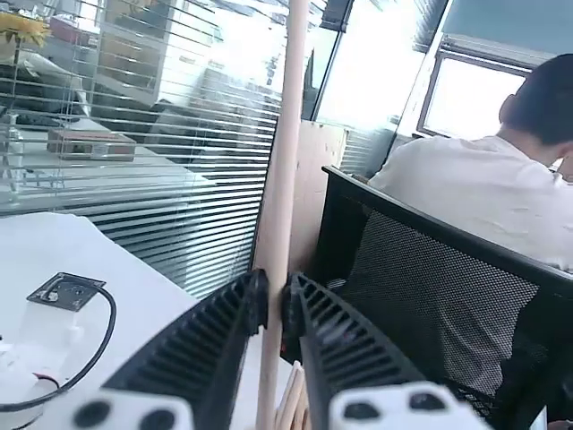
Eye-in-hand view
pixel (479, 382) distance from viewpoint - 74.4 cm.
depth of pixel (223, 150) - 113.1 cm.
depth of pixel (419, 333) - 79.2 cm.
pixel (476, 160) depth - 83.3 cm.
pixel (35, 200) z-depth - 79.7 cm.
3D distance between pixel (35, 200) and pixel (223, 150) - 48.1 cm.
